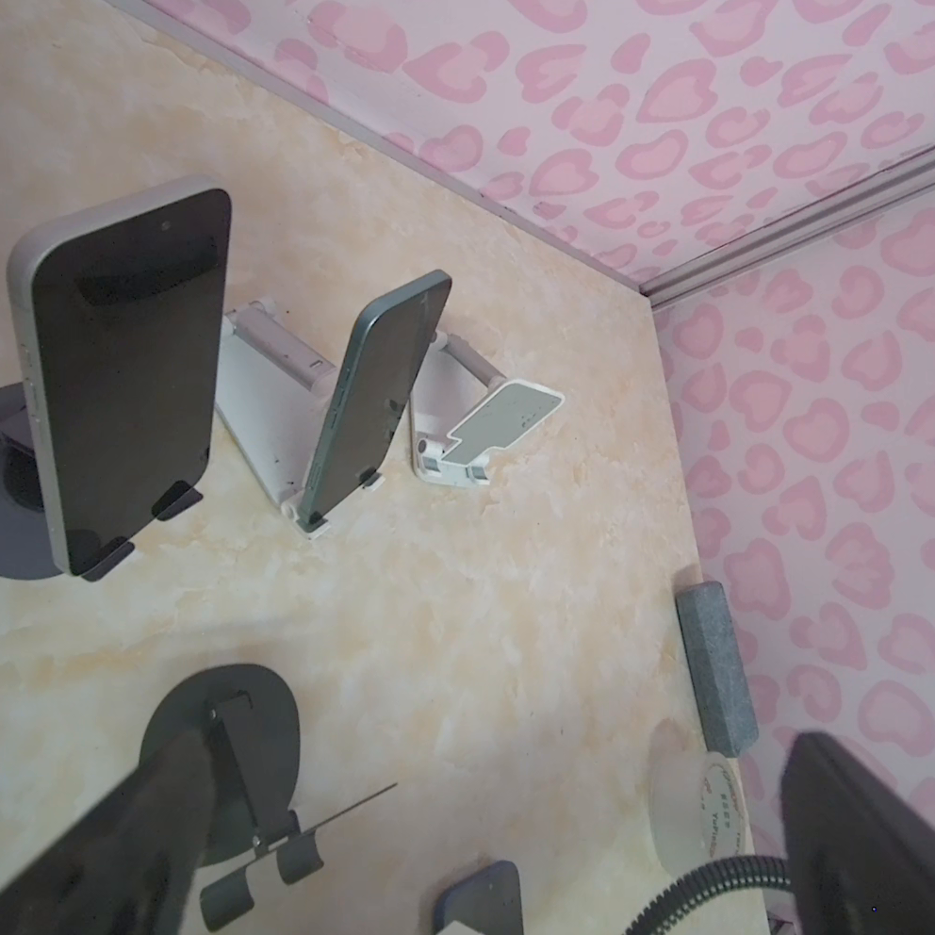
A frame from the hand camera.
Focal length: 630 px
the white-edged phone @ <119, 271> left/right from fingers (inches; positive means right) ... -4
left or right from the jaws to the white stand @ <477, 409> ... left
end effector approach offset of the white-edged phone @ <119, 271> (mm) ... 115
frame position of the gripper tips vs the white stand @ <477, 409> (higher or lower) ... lower
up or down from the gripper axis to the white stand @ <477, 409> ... down
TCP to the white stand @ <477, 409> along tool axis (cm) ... 32
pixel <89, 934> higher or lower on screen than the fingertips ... lower
